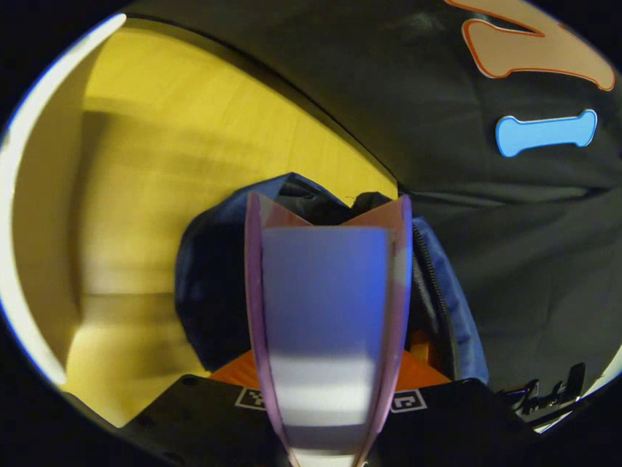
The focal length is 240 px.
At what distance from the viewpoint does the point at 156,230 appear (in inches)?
8.53

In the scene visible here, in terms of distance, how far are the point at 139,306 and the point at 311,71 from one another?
42.9cm

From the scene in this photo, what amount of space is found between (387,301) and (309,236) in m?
0.029

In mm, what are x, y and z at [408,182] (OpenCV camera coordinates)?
(300, -179, 661)

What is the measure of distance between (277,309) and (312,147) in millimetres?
426

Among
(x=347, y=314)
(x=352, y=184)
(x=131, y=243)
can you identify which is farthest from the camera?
(x=352, y=184)

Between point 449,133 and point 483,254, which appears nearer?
point 449,133

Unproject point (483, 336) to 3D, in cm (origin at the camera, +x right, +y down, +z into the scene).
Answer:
(75.8, 53.1, 74.0)

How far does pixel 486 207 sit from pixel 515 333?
66.5cm

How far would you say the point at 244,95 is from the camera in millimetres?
316

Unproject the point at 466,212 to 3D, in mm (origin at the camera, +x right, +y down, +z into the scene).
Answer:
(552, -85, 699)

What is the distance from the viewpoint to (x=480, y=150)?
386 millimetres

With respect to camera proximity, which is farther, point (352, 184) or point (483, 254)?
point (483, 254)

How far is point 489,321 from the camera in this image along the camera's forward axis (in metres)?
0.695

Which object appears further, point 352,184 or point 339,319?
point 352,184

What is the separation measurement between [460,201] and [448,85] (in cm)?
53.8

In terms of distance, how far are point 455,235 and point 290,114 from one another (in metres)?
0.698

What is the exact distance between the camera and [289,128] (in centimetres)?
38.7

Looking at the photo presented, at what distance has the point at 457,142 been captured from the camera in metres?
0.386

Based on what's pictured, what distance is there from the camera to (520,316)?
1.951 ft

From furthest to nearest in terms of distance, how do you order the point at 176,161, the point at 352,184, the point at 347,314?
1. the point at 352,184
2. the point at 176,161
3. the point at 347,314

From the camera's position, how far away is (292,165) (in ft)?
1.278

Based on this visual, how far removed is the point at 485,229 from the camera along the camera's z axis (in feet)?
2.105
